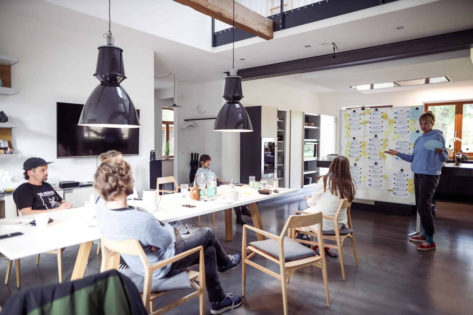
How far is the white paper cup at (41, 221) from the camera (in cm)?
211.9
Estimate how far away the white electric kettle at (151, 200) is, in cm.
270.3
